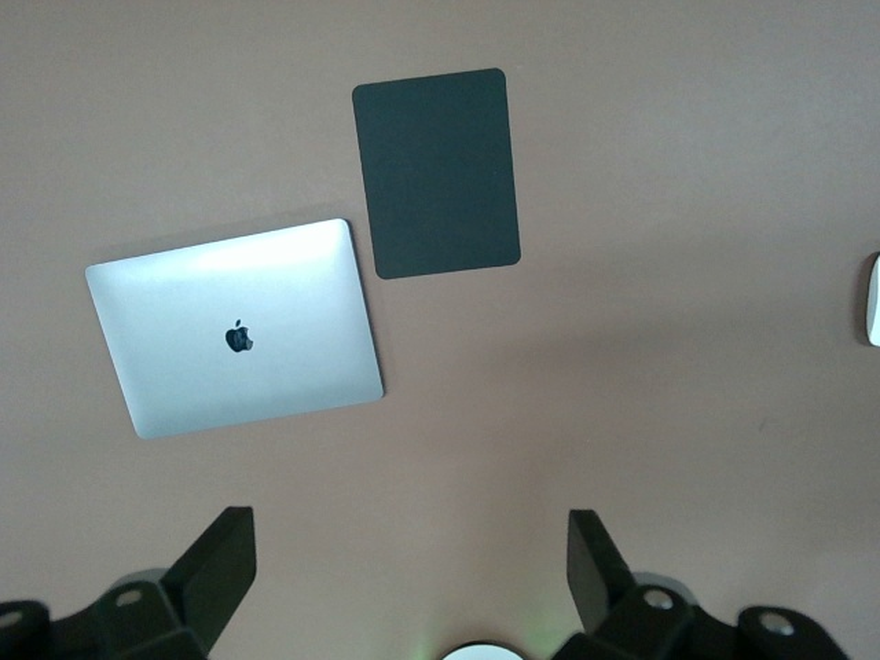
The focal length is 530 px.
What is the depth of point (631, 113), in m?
0.57
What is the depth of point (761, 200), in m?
0.59
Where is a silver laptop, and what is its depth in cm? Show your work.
Pixel: (237, 330)
Edges: (111, 356), (365, 307)
Size in pixels = √((365 − 111)² + (356 − 307)²) = 259 px
Actual size ≈ 30.5 cm
Distance from the camera = focal length × actual size / size in pixels = 530 × 30.5 / 259 = 62.4 cm
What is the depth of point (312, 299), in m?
0.60
